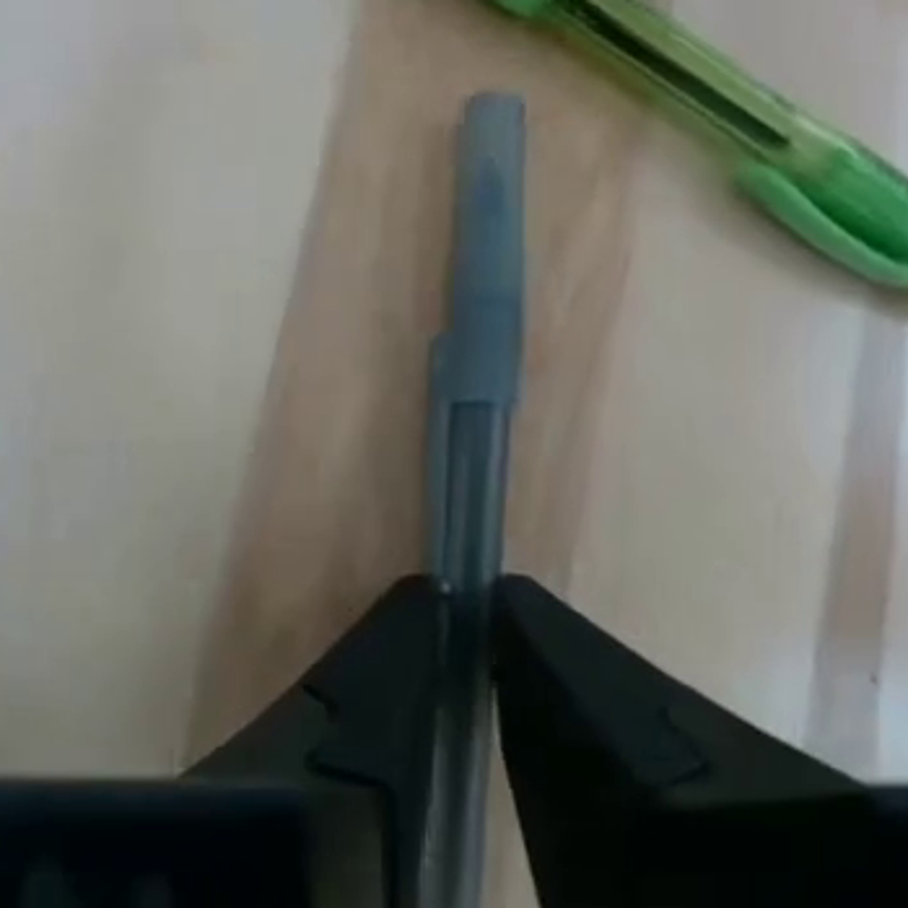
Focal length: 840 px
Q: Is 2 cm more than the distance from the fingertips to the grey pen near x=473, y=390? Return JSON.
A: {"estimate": false}
